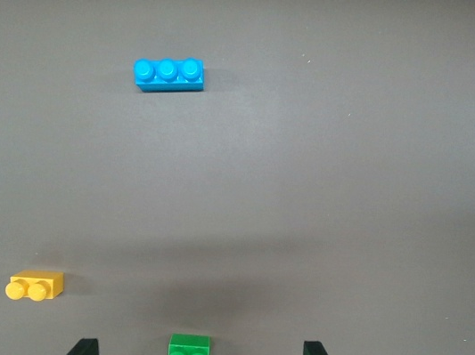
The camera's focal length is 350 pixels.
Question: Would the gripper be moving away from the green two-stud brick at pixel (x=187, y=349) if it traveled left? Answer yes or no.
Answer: No

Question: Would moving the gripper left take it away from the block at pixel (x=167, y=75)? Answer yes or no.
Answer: No

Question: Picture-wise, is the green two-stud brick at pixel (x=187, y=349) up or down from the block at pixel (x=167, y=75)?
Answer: down

